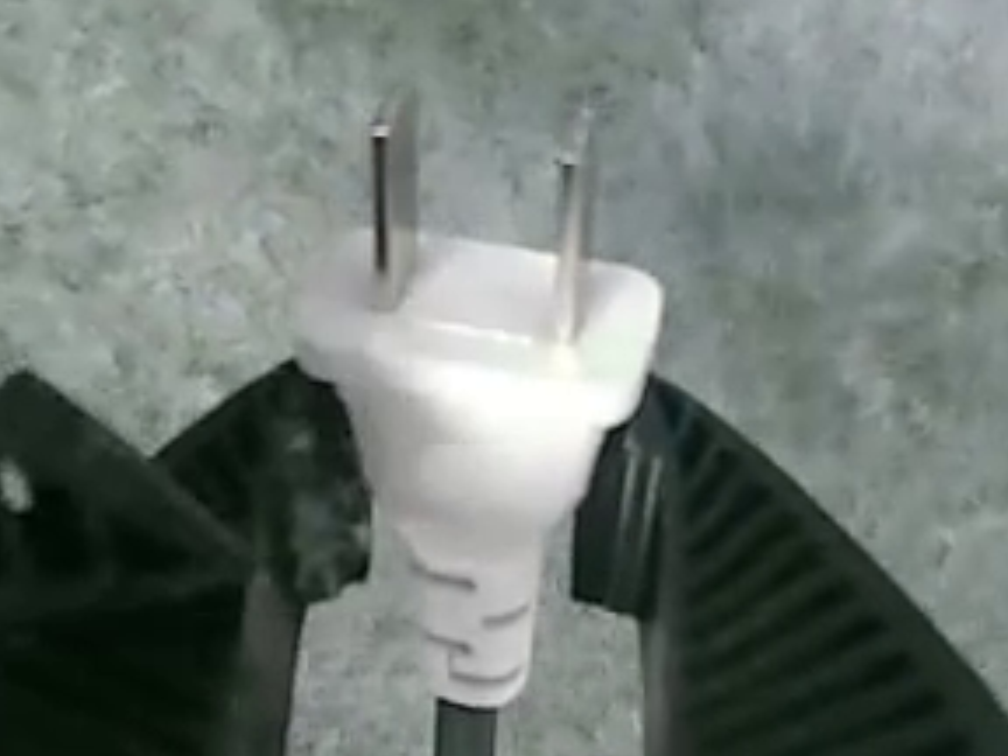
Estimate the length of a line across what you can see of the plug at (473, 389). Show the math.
Actual size ~ 2.4 cm
Endpoints: (299, 319), (601, 441)
Size in the image = sqrt((601 - 299)**2 + (441 - 319)**2) = 326 px
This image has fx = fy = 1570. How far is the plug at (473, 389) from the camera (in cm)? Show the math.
Depth = focal length * actual size / size in the image = 1570 * 2.4 / 326 = 11.6 cm
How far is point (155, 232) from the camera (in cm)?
19.1
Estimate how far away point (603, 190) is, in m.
0.193
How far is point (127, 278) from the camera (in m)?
0.193
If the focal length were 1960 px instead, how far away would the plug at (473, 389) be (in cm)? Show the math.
Depth = focal length * actual size / size in the image = 1960 * 2.4 / 326 = 14.4 cm
